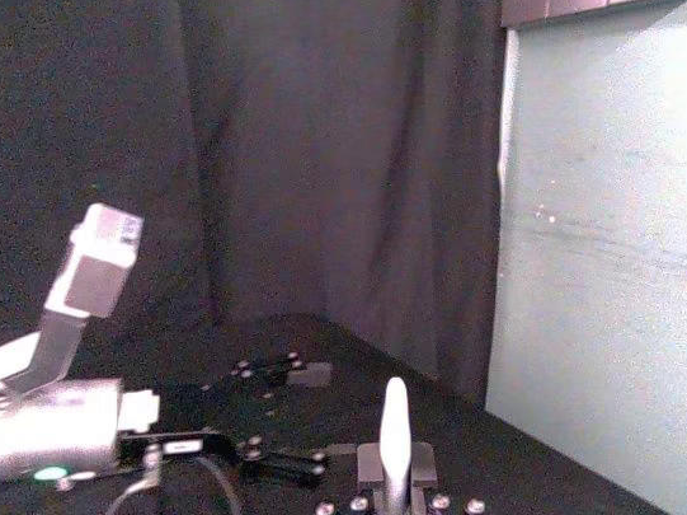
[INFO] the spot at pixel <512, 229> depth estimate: 87.6 centimeters
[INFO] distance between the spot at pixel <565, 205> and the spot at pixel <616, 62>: 21.3 centimeters
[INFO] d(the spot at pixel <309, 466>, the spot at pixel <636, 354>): 60.3 centimeters
